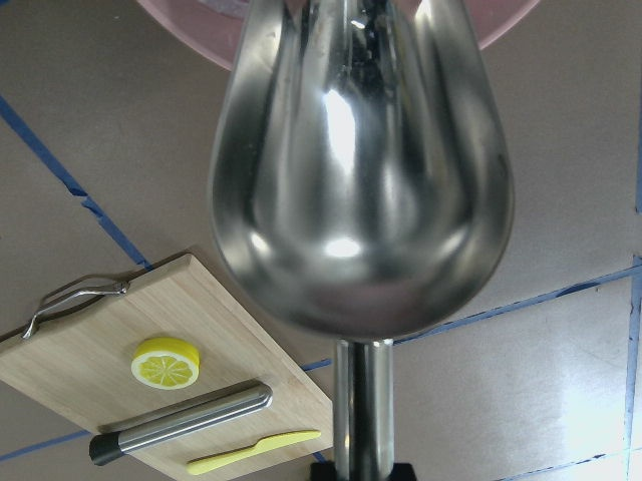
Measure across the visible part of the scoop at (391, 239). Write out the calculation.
Actual size ~ 6.9 cm
Opposite edges: (215, 239), (507, 239)
Apparent size = 507 - 215 = 292 px
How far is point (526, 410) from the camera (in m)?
0.57
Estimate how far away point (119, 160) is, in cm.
32.2
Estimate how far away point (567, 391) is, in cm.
55.2
